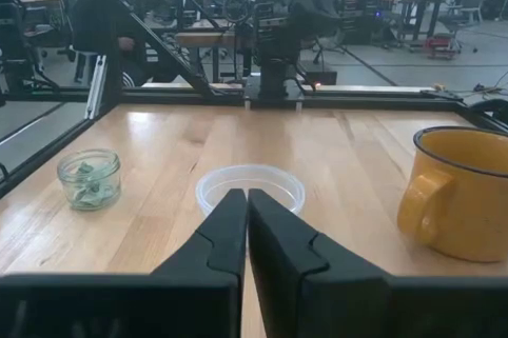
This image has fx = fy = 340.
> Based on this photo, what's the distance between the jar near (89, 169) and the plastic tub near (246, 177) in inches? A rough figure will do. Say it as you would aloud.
Eight inches
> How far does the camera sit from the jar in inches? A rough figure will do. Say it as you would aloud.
Seventeen inches
